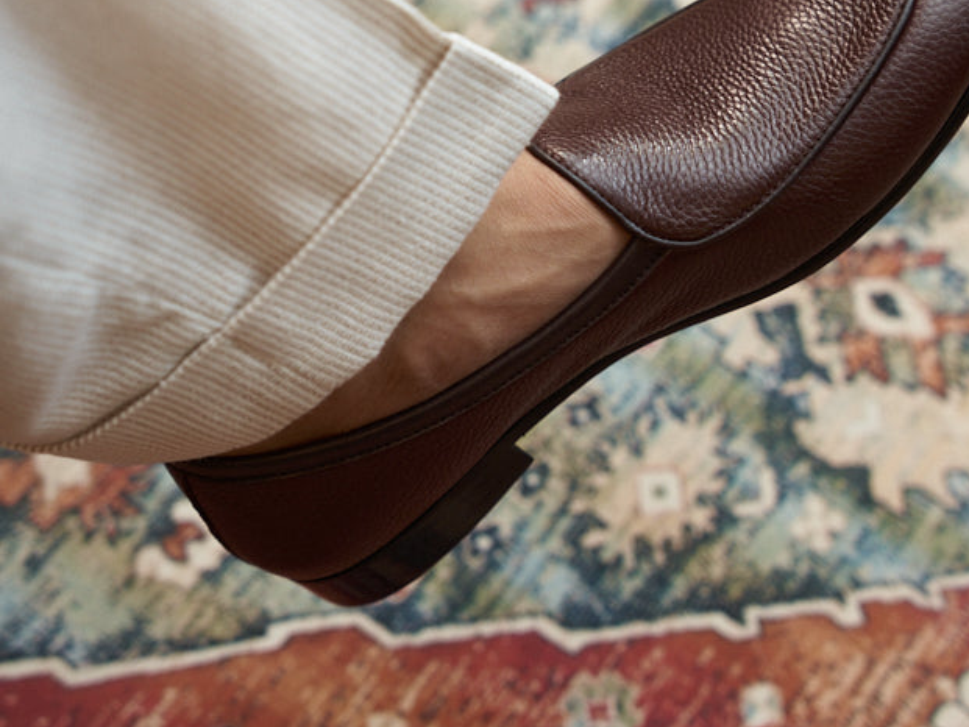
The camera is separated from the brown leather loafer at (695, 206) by 47.5 cm.
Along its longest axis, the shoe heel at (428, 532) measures 7.0 cm.
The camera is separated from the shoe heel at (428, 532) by 48.5 cm.
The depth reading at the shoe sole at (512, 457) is 49.5 cm.
